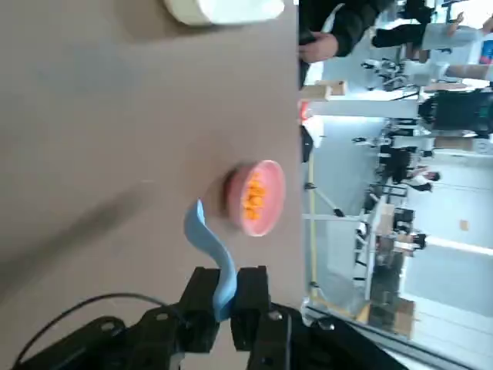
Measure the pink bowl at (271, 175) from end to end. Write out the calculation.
Actual size ≈ 13.0 cm
Endpoints: (256, 163), (256, 236)
Size in the image = 236 − 163 = 73 px
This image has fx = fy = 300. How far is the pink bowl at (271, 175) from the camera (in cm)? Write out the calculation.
Depth = focal length × actual size ÷ size in the image = 300 × 13.0 ÷ 73 = 53.4 cm
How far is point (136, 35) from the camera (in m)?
0.327
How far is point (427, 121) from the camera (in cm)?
193.7
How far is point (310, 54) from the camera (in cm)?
104.4
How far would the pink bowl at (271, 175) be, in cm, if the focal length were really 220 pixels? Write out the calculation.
Depth = focal length × actual size ÷ size in the image = 220 × 13.0 ÷ 73 = 39.2 cm
